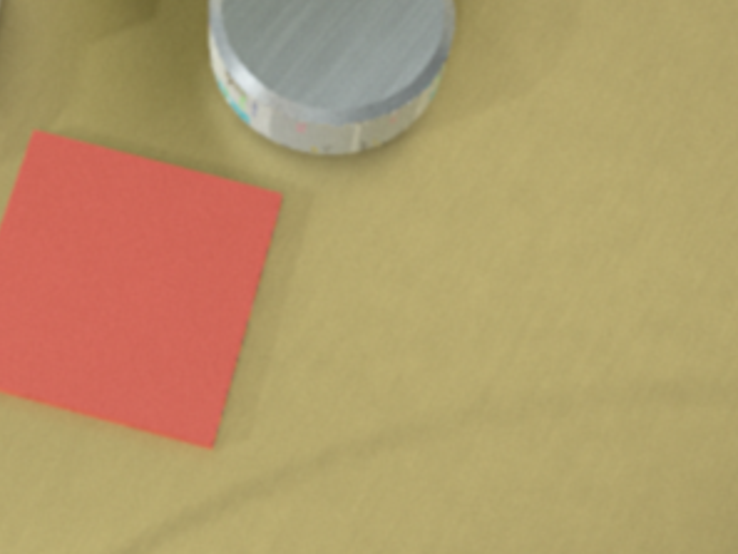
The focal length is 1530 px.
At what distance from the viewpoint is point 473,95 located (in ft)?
1.826

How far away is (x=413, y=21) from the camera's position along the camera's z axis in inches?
20.66

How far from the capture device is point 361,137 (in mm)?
530

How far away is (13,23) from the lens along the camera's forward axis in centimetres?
55.0
